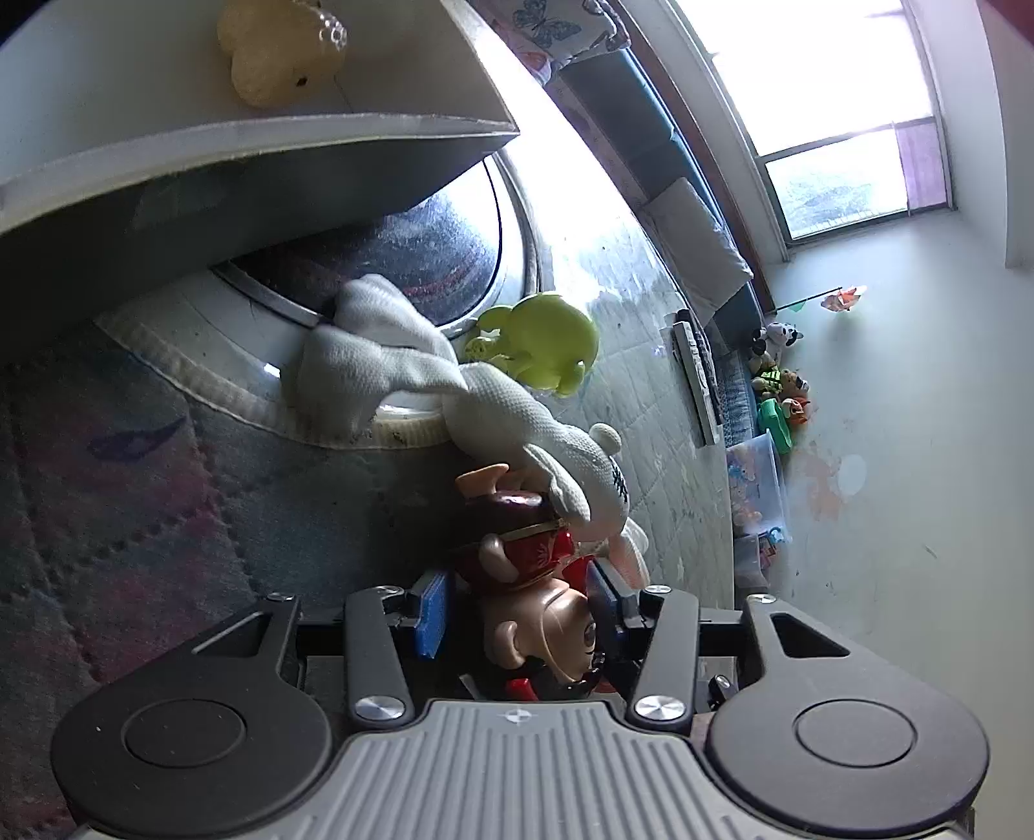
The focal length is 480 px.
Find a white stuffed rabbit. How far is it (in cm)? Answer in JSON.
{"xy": [505, 401], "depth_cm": 17.1}
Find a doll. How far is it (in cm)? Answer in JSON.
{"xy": [536, 620], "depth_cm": 12.8}
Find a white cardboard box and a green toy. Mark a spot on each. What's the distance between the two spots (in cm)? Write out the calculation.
White cardboard box: at (258, 142), depth ≈ 6.6 cm
Green toy: at (536, 342), depth ≈ 20.7 cm
Offset across the image ≈ 5.7 cm
Depth offset = 20.7 - 6.6 = 14.1 cm
Total distance = √(offset across the image² + depth offset²) = √(5.7² + 14.1²) = 15.2 cm
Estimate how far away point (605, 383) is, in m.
0.344
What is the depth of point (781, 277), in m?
2.503
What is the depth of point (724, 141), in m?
1.994
